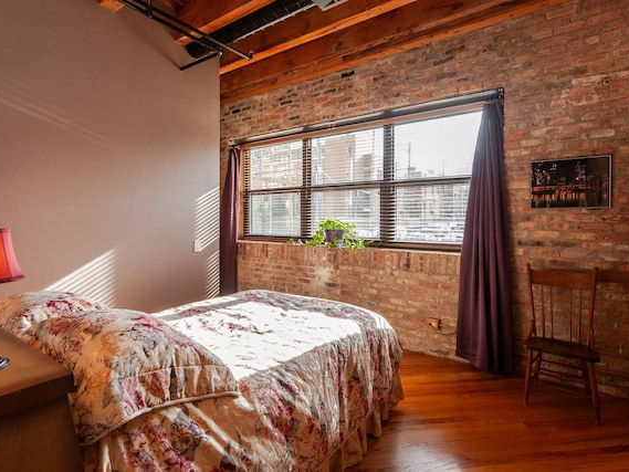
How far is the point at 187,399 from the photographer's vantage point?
3.78 ft

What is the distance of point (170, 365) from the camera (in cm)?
114

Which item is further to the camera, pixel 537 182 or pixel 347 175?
pixel 347 175

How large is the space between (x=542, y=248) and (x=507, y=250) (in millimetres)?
250

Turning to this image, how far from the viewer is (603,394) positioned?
287 centimetres

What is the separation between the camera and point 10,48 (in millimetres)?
2233

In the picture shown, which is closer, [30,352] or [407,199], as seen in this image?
[30,352]

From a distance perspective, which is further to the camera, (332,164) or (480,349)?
(332,164)

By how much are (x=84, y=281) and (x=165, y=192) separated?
3.14 ft

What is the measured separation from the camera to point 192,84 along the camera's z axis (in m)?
3.32

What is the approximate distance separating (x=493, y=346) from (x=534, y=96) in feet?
6.97

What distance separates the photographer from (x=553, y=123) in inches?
118

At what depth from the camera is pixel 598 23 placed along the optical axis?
9.27 ft

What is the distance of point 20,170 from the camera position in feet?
7.52

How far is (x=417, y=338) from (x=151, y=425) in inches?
123

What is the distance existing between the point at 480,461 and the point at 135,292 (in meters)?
2.65

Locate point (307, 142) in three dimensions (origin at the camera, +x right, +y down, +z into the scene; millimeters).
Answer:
(-91, -1222, 4745)

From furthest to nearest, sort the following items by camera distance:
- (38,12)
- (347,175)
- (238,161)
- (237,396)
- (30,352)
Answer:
(238,161) → (347,175) → (38,12) → (237,396) → (30,352)

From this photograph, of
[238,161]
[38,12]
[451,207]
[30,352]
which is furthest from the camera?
[238,161]

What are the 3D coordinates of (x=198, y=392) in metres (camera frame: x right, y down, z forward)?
(-0.38, 0.51, 1.19)

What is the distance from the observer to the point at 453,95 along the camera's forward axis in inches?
137

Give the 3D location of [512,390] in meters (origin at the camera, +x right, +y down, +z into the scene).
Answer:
(1.55, 1.22, 2.92)

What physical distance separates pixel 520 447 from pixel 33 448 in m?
2.41
